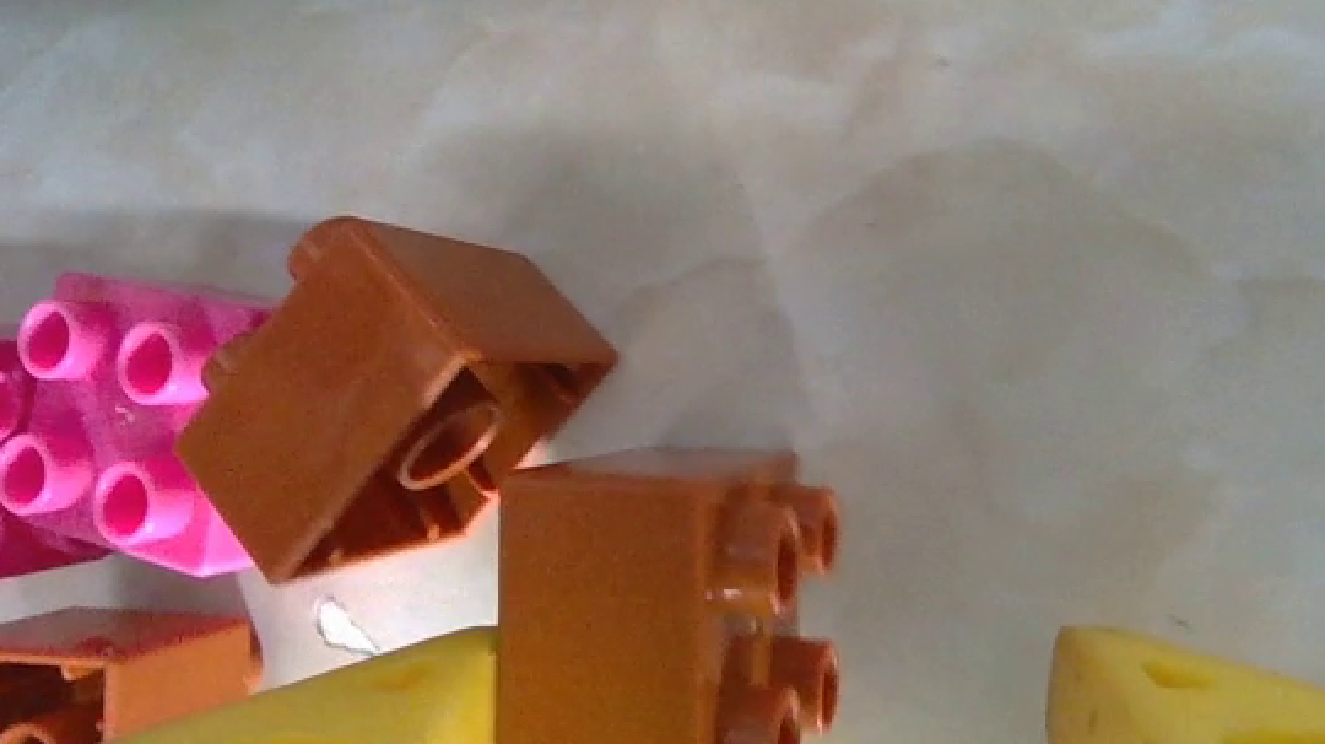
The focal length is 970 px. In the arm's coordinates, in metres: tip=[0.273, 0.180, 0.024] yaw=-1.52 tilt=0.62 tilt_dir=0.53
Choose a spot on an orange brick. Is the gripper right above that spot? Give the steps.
Orange brick: pixel (636, 661)
Where the gripper would land: (789, 677)
Error right in the picture ≈ -0.008 m
Error up in the picture ≈ 0.005 m
Picture right, in the arm's axes = (cos(yaw), sin(yaw)) = (cos(-1.52), sin(-1.52)) = (0.051, -0.999)
Picture up, in the arm's axes = (-sin(yaw), cos(yaw)) = (0.999, 0.051)
Move = error right * picture right + error up * picture up = -0.008 * (0.051, -0.999) + 0.005 * (0.999, 0.051) = (0.005, 0.008) m
Target = tip + move = (0.273, 0.180) + (0.005, 0.008) = (0.278, 0.188) m
Distance to move = sqrt(0.005^2 + 0.008^2) = 0.009 m
Lined up (within 0.02 m)? 0.009 < 0.02, so yes
